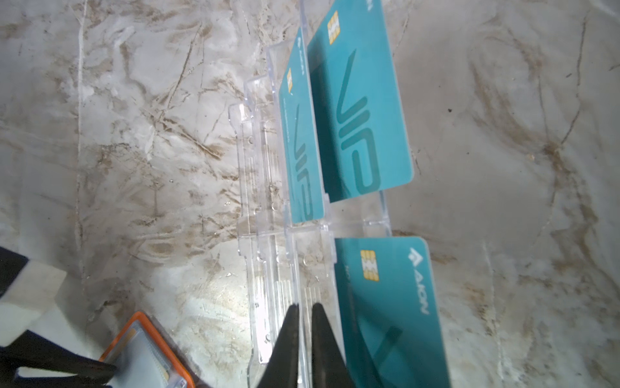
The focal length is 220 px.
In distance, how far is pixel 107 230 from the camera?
22.1 cm

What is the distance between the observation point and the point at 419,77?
0.596 ft

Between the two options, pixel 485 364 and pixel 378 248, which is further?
pixel 485 364

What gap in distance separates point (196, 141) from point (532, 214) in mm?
284

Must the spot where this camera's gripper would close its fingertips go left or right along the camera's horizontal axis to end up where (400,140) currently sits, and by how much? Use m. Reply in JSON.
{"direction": "right", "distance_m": 0.032}

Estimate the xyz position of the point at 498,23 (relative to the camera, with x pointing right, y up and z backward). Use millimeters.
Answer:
(155, 128, -175)

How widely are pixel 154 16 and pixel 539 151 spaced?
0.381m

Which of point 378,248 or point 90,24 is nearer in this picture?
point 378,248

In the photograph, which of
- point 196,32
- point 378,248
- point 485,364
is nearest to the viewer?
point 378,248

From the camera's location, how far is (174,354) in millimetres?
192

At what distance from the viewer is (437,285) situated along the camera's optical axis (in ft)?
0.534

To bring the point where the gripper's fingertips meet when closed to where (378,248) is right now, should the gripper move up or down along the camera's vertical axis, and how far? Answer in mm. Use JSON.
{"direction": "up", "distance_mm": 30}

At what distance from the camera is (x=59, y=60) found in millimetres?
259

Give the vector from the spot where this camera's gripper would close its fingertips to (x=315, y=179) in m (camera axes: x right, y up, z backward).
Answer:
(0.005, 0.056, -0.003)

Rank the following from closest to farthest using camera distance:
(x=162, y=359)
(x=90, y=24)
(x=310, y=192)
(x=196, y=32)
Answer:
(x=310, y=192) → (x=162, y=359) → (x=196, y=32) → (x=90, y=24)

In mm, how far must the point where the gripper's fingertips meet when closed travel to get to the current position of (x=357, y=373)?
34

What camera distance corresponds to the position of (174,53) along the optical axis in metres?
0.229

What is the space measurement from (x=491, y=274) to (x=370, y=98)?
0.523ft

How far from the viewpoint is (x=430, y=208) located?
16.9cm

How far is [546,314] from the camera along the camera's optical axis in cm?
14.9

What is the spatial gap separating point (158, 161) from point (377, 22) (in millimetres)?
225

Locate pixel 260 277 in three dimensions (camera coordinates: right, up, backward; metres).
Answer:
(-0.040, -0.069, -0.187)

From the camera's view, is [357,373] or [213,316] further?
[213,316]

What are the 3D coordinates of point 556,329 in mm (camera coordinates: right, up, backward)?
(170, -87, -147)

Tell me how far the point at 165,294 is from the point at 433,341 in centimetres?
22.2

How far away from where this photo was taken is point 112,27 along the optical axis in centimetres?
24.9

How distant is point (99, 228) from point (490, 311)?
35.3 centimetres
